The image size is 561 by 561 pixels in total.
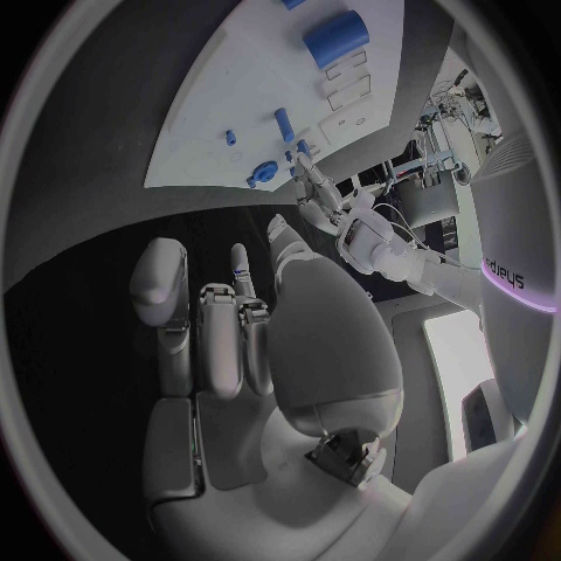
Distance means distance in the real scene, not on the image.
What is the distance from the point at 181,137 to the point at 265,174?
0.22 m

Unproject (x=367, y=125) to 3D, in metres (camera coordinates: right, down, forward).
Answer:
(0.200, -0.273, 0.249)

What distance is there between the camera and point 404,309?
2.37 metres

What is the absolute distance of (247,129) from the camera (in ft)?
0.58

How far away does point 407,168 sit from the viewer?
3.038ft

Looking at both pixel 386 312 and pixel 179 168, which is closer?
pixel 179 168

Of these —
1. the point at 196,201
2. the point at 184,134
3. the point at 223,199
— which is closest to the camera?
the point at 184,134

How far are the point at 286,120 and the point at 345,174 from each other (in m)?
0.58

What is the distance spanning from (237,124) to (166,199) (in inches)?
7.93

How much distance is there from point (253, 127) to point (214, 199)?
0.772 ft

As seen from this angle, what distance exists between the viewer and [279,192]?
561 millimetres

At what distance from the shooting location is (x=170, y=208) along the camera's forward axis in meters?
0.29

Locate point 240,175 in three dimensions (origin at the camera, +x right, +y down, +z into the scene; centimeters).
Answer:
(-8.3, -18.7, 31.8)

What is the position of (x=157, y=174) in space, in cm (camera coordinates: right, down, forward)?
(-18.4, -12.9, 17.8)

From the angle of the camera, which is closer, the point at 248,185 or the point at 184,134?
the point at 184,134

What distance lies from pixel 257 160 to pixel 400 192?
1669 mm

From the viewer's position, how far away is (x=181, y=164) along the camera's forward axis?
0.19 metres

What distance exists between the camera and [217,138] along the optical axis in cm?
16.8

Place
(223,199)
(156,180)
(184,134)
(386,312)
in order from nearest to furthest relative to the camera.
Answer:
(184,134), (156,180), (223,199), (386,312)

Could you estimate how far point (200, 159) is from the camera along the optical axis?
206mm

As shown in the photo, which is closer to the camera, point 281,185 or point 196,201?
point 196,201

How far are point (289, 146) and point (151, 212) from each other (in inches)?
12.26

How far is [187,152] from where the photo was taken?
0.18m
